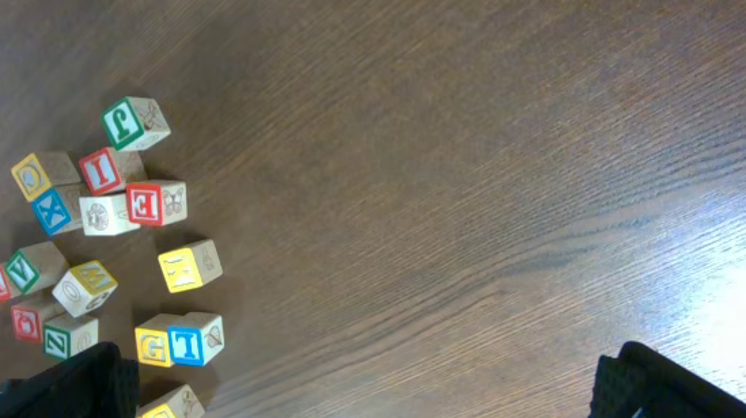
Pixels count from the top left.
I need to line up with the blue-faced cube at (197, 338). How far sideways?
A. left by 111 millimetres
B. right by 111 millimetres
Answer: A
If the gripper were to line up with the green-faced cube at (136, 126), would it shift left or right?
A. right
B. left
Answer: B
With respect to the gripper, is the red-faced cube at (158, 196) located on the left or on the right?
A. left
B. right
Answer: A
With 490 millimetres more along my pointing direction, would I still be short of the green-faced cube at (136, 126)?
A. No
B. Yes
Answer: A
